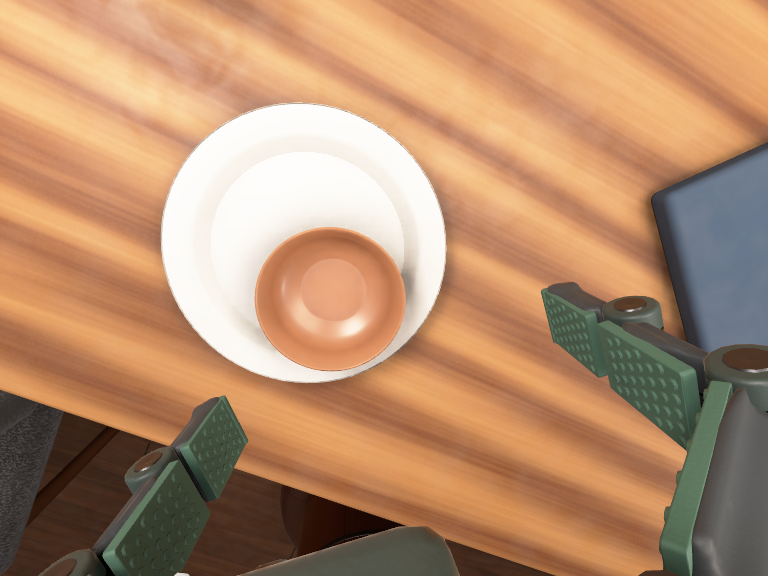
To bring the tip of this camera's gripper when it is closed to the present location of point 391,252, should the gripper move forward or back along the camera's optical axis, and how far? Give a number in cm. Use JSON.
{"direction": "forward", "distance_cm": 18.9}

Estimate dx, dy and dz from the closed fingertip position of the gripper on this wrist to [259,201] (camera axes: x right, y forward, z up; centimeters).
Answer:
(-10.8, 17.0, 10.7)

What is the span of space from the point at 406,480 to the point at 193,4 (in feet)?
1.542

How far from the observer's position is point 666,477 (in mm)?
448

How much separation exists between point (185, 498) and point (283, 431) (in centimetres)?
28.4

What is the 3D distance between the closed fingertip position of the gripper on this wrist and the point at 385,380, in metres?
0.232

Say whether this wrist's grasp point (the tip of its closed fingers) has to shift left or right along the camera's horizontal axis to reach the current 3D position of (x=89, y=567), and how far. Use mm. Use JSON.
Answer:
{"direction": "left", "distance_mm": 73}

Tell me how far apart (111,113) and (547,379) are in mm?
459

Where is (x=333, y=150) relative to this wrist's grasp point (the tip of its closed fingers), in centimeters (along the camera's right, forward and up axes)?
(-4.4, 16.1, 14.8)

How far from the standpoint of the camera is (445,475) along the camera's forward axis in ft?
1.397

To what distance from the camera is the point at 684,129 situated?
1.167 feet

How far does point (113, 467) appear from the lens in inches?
49.53

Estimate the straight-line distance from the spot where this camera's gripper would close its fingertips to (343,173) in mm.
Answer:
217

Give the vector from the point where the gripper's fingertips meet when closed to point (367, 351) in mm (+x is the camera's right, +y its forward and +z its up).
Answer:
(-16, 171, -20)

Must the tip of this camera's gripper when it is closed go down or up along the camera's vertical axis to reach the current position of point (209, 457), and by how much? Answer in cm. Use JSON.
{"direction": "down", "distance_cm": 2.8}

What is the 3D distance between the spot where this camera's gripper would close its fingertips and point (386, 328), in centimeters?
17.2

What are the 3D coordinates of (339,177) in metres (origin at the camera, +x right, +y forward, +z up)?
(-0.038, 0.339, 0.094)

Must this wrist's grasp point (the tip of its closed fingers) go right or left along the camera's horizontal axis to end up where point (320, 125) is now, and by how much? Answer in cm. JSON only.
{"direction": "left", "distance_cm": 5.2}

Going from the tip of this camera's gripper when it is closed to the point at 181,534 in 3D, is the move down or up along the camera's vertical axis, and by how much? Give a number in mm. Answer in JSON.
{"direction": "down", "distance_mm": 41}

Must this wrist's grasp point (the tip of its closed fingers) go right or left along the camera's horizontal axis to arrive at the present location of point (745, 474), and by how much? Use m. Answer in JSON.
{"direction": "right", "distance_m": 0.061}
